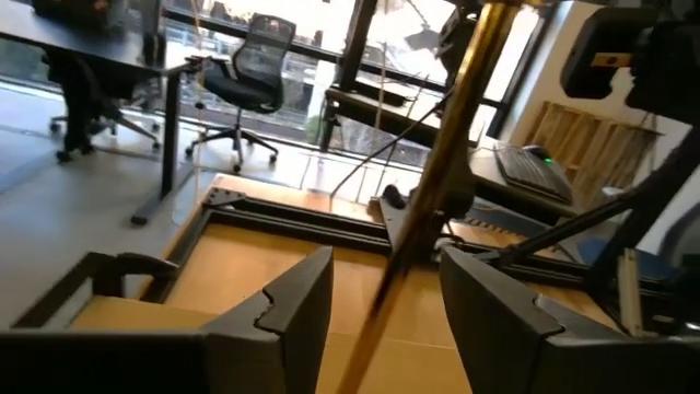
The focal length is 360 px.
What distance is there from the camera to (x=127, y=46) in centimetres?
170.6

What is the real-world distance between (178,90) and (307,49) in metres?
1.484

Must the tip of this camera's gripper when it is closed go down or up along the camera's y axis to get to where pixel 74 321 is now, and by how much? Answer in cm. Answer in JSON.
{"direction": "down", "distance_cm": 4.9}

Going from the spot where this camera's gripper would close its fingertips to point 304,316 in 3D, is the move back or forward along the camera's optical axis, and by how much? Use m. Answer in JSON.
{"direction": "back", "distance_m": 0.040}

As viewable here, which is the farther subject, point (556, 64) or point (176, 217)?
point (556, 64)

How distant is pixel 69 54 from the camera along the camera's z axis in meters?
1.426

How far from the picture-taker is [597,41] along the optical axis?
24.4 cm

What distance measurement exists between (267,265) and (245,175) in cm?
214.7

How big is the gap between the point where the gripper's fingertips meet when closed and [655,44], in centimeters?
26.7

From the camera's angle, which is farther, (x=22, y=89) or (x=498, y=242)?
(x=22, y=89)

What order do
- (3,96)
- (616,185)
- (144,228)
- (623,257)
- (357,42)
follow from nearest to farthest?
1. (623,257)
2. (357,42)
3. (144,228)
4. (3,96)
5. (616,185)

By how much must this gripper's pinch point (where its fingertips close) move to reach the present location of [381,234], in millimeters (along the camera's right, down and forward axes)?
(41, 44, 540)

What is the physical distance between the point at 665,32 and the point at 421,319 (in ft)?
1.312

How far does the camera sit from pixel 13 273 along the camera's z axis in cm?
135.3

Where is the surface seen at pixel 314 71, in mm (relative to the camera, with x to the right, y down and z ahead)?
(-341, -1128, 3096)

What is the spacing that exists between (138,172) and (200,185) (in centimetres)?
38.3

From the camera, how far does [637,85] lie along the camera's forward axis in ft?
0.837

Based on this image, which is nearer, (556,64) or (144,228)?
(144,228)

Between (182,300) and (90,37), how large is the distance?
185.9cm

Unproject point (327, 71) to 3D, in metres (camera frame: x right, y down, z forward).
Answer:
(-0.226, -1.128, 3.098)

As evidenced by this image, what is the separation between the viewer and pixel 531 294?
0.073 metres

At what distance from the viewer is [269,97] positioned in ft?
8.692

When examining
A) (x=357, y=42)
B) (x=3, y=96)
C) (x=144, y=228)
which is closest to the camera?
(x=357, y=42)

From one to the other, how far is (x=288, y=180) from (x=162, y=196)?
0.898 m

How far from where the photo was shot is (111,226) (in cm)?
172.0

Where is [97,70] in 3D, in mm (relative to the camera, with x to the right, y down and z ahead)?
(-1522, -773, 2085)

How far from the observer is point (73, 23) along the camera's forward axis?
182.0 centimetres
